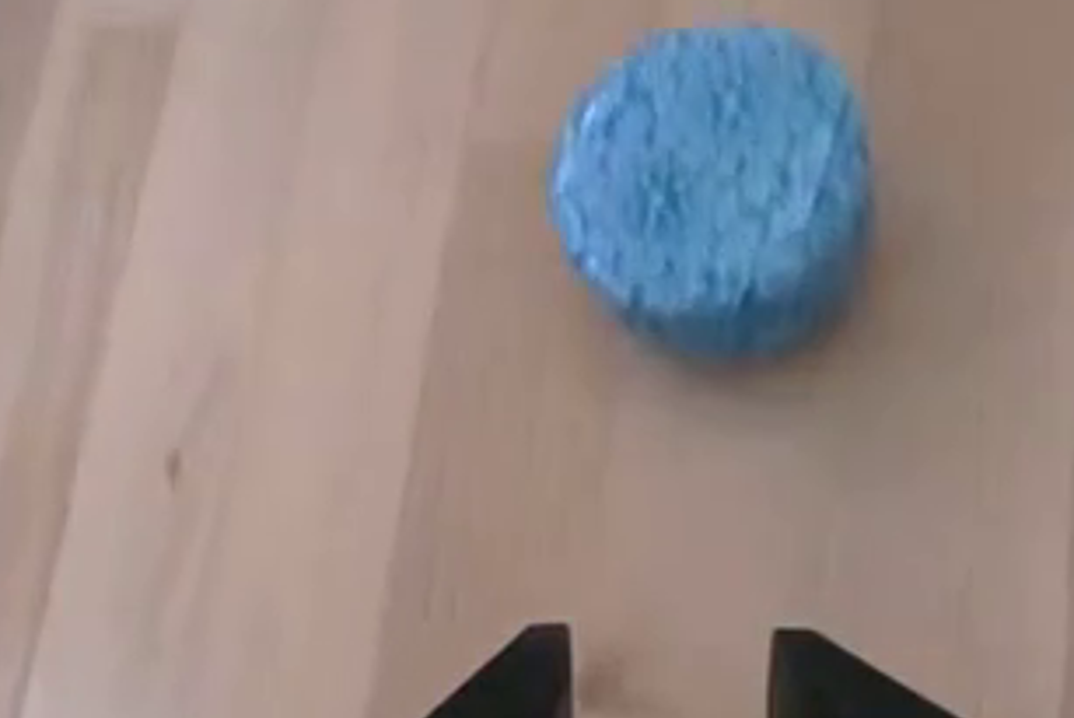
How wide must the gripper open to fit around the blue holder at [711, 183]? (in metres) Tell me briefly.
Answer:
The blue holder at [711, 183] has a width of 0.059 metres.
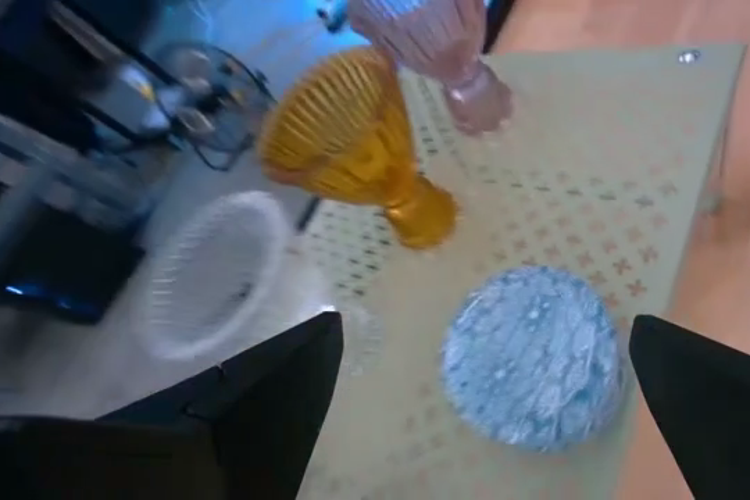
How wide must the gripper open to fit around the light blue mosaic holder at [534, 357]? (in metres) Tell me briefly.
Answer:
The light blue mosaic holder at [534, 357] has a width of 0.061 metres.
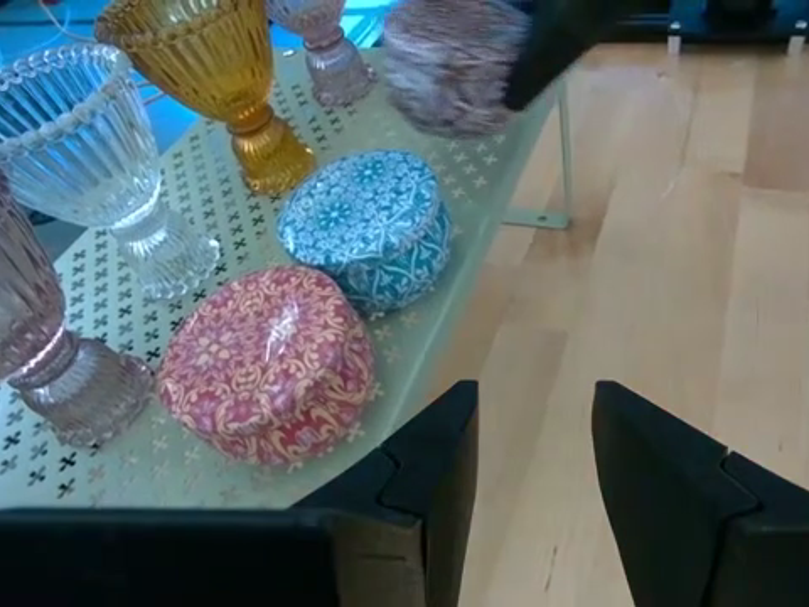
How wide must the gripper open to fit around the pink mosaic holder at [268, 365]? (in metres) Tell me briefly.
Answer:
The pink mosaic holder at [268, 365] has a width of 0.058 metres.
